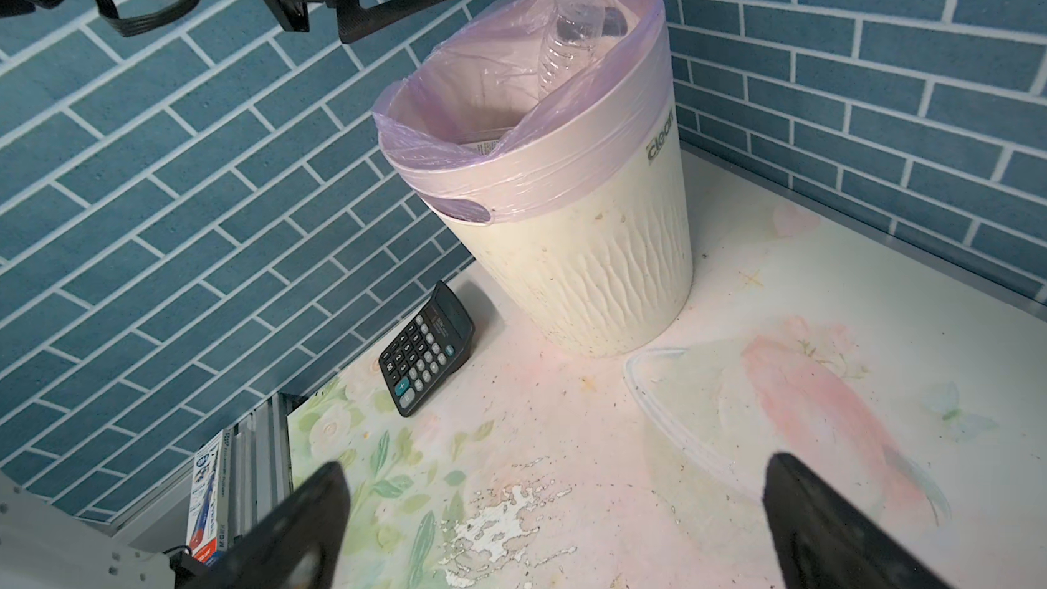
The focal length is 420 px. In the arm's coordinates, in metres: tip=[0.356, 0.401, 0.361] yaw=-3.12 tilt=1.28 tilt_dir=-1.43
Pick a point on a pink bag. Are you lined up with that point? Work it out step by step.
Pink bag: pixel (511, 158)
Going straight down, the gripper lands: below the picture
Offset right in the picture ≈ -0.041 m
Offset up in the picture ≈ 0.198 m
Picture right, in the arm's axes = (cos(yaw), sin(yaw)) = (cos(-3.12), sin(-3.12)) = (-1.000, -0.022)
Picture up, in the arm's axes = (-sin(yaw), cos(yaw)) = (0.022, -1.000)
Move = offset right * picture right + offset up * picture up = -0.041 * (-1.000, -0.022) + 0.198 * (0.022, -1.000) = (0.045, -0.197) m
New position = tip + move = (0.356, 0.401) + (0.045, -0.197) = (0.401, 0.204) m
Length of the move = sqrt(0.045^2 + (-0.197)^2) = 0.202 m
Lined up (within 0.02 m)? 0.202 >= 0.02, so no
